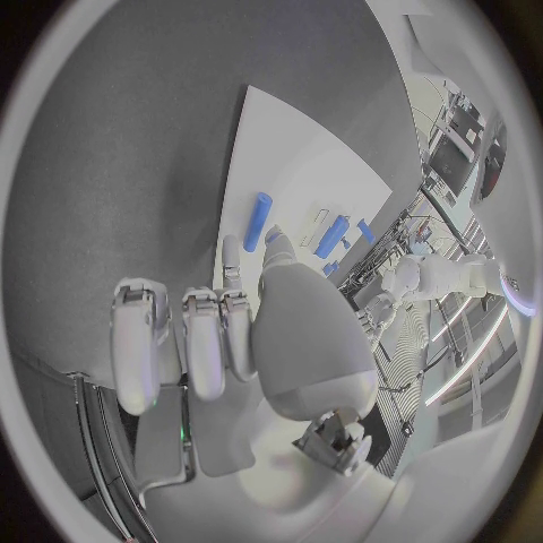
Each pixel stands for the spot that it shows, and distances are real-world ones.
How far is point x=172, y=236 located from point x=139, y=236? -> The Euclidean distance from point x=172, y=236 to point x=139, y=236 measures 1.2 inches.
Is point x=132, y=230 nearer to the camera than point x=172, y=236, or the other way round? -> Between point x=132, y=230 and point x=172, y=236, the nearer to the camera turns out to be point x=132, y=230.
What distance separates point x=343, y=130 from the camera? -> The picture puts point x=343, y=130 at a depth of 4.7 inches.
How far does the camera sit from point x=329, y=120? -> The distance between the lens and point x=329, y=120 is 4.2 inches.
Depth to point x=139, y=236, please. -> The distance from the camera to point x=139, y=236 is 3.9 inches.
